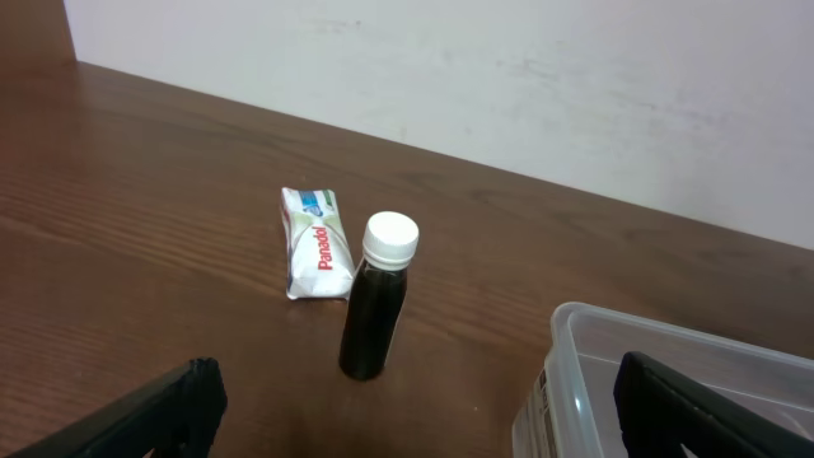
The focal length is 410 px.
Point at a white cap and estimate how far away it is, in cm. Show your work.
Location: (391, 233)
Edge pixels: (383, 269), (397, 212)
Size in pixels = √((397 − 383)² + (269 − 212)²) = 59 px
Real size ≈ 3.3 cm
Depth = focal length × real size / size in pixels = 410 × 3.3 / 59 = 22.9 cm
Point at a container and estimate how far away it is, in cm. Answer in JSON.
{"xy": [566, 424], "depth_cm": 16.0}
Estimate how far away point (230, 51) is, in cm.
56.2
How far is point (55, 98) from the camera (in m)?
0.497
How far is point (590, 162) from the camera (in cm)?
57.9
